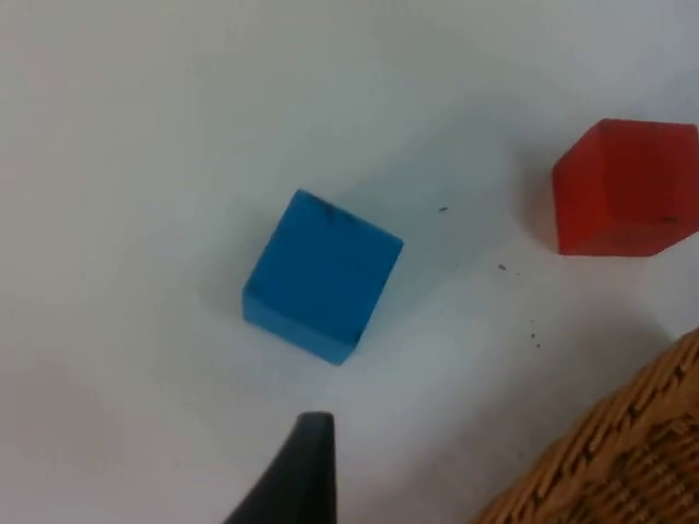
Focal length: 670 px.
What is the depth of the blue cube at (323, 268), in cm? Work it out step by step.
Actual size ≈ 6.0 cm
Edges: (288, 340), (351, 215)
Apparent size = √((351 − 288)² + (340 − 215)²) = 140 px
Depth = focal length × actual size / apparent size = 670 × 6.0 / 140 = 28.7 cm
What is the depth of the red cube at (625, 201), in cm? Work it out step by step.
Actual size ≈ 6.4 cm
Edges: (625, 120), (625, 255)
Apparent size = 255 − 120 = 135 px
Depth = focal length × actual size / apparent size = 670 × 6.4 / 135 = 31.8 cm
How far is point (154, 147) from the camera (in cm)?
32.3
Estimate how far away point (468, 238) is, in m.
0.330
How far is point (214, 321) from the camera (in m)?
0.301
